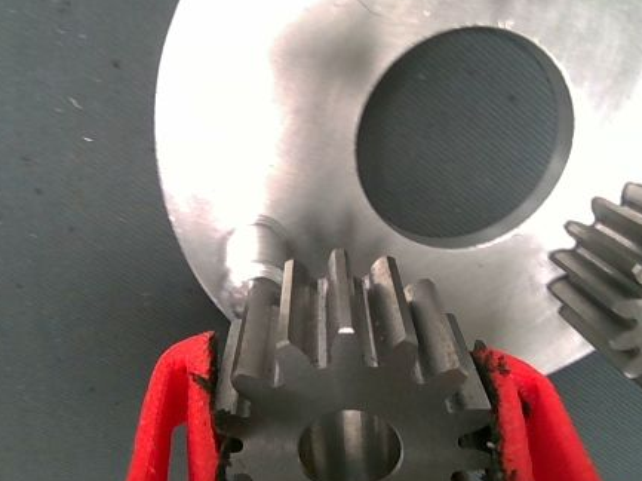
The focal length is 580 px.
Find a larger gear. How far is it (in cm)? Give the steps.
Location: (352, 397)
Opposite edges: (219, 423), (478, 377)
Span in the image = √((478 − 219)² + (423 − 377)²) = 263 px
Real span ≈ 3.8 cm
Distance from the camera = focal length × real span / span in the image = 580 × 3.8 / 263 = 8.4 cm
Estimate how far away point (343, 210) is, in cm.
13.7
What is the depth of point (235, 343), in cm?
8.9
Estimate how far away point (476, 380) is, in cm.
8.3
